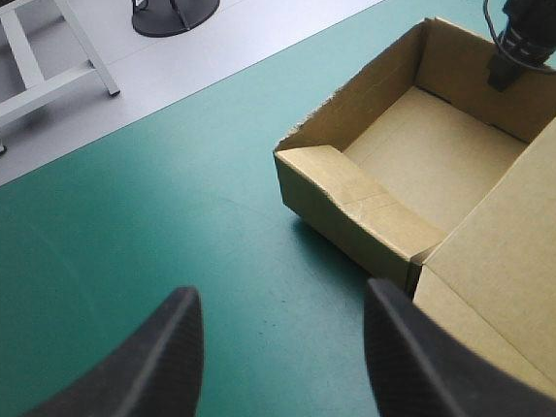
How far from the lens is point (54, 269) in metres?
0.631

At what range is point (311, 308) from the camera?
0.519 m

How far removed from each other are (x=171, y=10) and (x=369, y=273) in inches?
91.16

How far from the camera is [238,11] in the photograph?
231.0 cm

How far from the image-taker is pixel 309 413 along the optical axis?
0.459m

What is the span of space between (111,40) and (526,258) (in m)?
2.448

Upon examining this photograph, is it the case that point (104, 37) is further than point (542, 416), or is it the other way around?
point (104, 37)

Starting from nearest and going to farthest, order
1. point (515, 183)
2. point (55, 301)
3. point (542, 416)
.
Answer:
point (542, 416) < point (515, 183) < point (55, 301)

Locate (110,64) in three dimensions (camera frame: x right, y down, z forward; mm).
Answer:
(-798, -687, 2271)

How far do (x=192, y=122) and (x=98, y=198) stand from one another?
18.1 cm

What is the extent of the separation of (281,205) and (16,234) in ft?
1.253

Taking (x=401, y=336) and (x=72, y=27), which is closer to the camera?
(x=401, y=336)

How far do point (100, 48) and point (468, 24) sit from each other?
208.1 centimetres

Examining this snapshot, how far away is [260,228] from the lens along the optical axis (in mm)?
597

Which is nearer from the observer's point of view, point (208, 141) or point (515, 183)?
point (515, 183)

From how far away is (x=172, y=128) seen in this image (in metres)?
0.747

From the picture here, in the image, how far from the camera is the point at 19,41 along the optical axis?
2.324 meters

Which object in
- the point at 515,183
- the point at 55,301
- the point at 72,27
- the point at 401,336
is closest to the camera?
the point at 401,336

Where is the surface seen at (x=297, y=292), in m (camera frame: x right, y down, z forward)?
(0.021, 0.093, 0.534)

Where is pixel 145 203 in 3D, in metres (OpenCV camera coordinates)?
(-0.184, -0.008, 0.666)

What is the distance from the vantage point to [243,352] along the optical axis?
19.98 inches

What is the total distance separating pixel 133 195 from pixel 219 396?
12.49 inches

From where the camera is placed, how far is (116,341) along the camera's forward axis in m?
0.548
